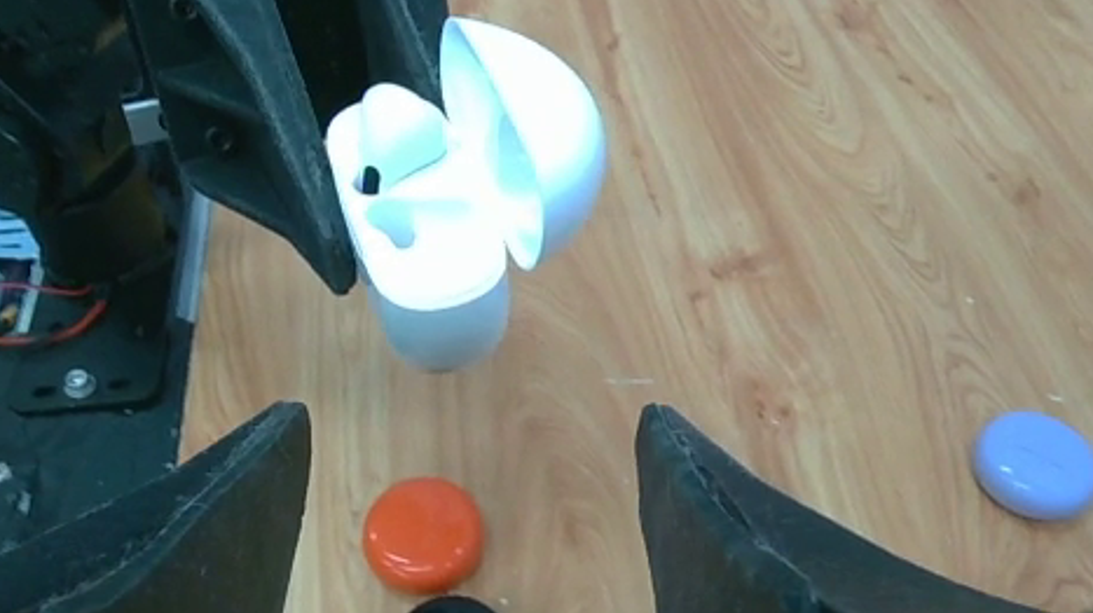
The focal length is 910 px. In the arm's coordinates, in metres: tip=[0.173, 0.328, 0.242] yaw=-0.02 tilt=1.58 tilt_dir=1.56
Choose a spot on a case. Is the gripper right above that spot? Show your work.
Case: at (450, 253)
Going straight down, the gripper lands at: (471, 427)
Error right in the image: about -0.002 m
Error up in the image: about 0.010 m
Image right, in the arm's axes = (cos(yaw), sin(yaw)) = (cos(-0.02), sin(-0.02)) = (1.000, -0.020)
Image up, in the arm's axes = (-sin(yaw), cos(yaw)) = (0.020, 1.000)
Move = error right * image right + error up * image up = -0.002 * (1.000, -0.020) + 0.010 * (0.020, 1.000) = (-0.002, 0.010) m
Target = tip + move = (0.173, 0.328) + (-0.002, 0.010) = (0.171, 0.338) m
Length of the move = sqrt((-0.002)^2 + 0.010^2) = 0.010 m
Lined up (within 0.02 m)? 0.010 < 0.02, so yes
